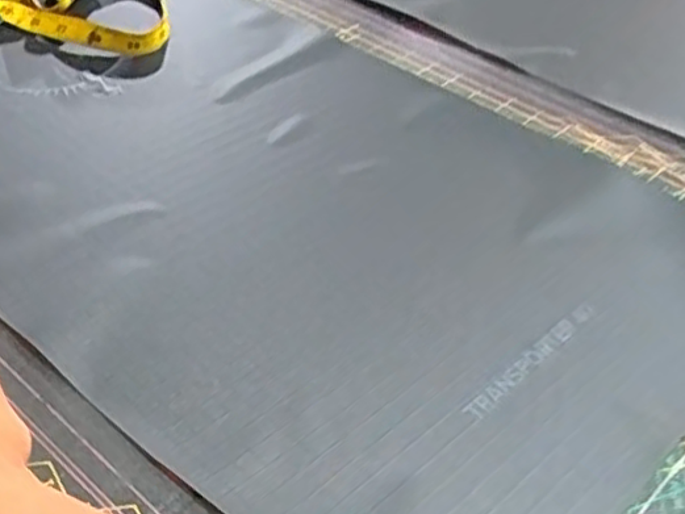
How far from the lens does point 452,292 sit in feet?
1.33

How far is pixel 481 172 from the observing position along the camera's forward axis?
0.47 m

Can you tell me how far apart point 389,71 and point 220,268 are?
22.7cm

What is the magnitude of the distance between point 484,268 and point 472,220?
0.117 feet

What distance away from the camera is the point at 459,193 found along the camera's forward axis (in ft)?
1.52

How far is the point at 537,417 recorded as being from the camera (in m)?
0.35

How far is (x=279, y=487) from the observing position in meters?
0.29

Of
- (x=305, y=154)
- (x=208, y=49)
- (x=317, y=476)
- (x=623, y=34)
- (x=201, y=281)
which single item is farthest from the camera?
(x=623, y=34)

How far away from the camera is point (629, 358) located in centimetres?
38.4

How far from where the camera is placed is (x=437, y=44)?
2.001 ft

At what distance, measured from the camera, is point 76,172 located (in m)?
0.42

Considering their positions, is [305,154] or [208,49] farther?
[208,49]

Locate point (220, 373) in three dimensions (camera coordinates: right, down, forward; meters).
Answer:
(-0.053, 0.050, 0.332)

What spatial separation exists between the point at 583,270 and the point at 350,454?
0.17m

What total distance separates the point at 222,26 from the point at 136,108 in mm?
131

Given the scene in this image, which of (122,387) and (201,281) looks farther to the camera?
(201,281)

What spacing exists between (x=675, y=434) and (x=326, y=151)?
241mm

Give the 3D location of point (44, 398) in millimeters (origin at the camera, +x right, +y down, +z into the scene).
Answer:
(-120, 56, 299)

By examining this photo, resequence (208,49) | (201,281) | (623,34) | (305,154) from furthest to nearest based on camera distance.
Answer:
(623,34) > (208,49) > (305,154) > (201,281)

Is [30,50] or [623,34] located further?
[623,34]

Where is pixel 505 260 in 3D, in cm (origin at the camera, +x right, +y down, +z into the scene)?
(8.0, 0.4, 42.9)

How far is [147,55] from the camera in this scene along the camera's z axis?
1.727ft

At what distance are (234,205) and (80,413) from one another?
17.1 cm
